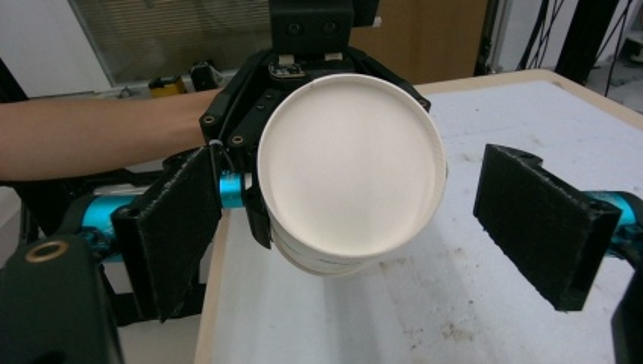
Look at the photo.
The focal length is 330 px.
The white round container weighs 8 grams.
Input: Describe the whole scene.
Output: A round white container is held by a dark mechanical gripper above a pale, slightly stained tabletop. Two finger pads of another gripper reach in from the left and right. A person's bare arm extends in from the left, with a wooden panel and some cables in the background.
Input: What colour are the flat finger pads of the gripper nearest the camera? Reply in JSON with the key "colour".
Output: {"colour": "black"}
Input: Compute the depth of the cup @ (351, 173) in camera coordinates. [cm]
Output: 10.0 cm.
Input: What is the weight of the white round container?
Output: 8 grams
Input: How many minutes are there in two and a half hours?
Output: There are 150 minutes in two and a half hours.
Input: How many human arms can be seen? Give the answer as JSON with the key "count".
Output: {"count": 1}
Input: How wide should I open the fingers to get around the cup @ (351, 173) (cm)?
Output: 5.8 cm.
